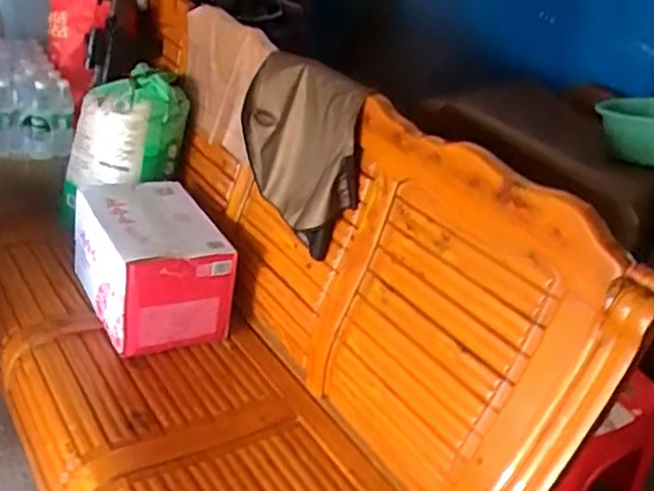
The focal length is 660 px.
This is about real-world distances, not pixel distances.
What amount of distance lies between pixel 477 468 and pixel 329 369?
416 mm

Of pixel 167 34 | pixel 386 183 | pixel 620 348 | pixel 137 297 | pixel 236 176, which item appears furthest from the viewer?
pixel 167 34

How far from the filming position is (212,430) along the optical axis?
1.334 m

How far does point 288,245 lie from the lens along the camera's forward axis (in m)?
1.484

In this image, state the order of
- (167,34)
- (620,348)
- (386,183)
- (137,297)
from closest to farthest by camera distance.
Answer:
(620,348)
(386,183)
(137,297)
(167,34)

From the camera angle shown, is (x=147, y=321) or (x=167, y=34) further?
(x=167, y=34)

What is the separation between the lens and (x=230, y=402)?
4.649 feet

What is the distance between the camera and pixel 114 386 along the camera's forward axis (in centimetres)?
138.2

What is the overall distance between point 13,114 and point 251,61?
619 millimetres

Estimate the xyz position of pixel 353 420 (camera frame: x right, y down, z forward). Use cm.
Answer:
(5.4, 35.8, 135.0)

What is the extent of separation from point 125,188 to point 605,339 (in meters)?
1.171

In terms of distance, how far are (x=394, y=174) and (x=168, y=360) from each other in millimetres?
656

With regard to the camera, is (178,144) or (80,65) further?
(80,65)

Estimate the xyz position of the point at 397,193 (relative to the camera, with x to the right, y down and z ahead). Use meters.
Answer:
(0.134, -0.100, 1.262)

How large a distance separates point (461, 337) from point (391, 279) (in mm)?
191

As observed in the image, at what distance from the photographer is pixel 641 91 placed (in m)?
2.090

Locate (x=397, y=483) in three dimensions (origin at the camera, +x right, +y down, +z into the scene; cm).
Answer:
(13.5, 45.8, 126.9)

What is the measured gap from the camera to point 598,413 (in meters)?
0.909

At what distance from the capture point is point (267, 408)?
140.3 cm

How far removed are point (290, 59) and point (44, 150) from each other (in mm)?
762

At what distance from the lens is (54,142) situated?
69.91 inches

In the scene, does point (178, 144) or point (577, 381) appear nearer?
point (577, 381)

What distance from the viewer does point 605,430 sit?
1245mm
